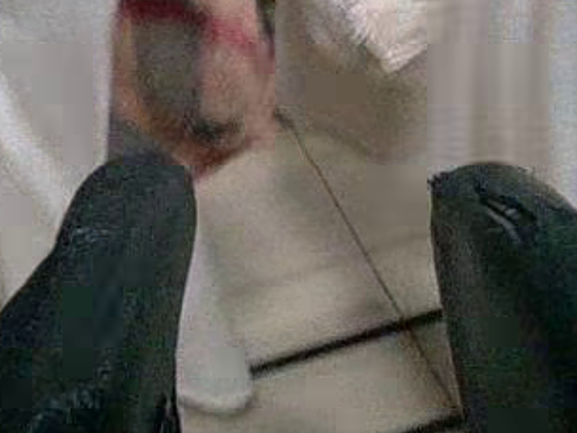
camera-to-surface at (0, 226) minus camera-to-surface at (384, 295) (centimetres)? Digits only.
-49.7

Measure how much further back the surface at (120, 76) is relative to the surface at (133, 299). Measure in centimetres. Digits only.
34.0

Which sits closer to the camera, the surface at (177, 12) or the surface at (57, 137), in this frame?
surface at (177, 12)

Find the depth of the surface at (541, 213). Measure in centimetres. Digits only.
7.8

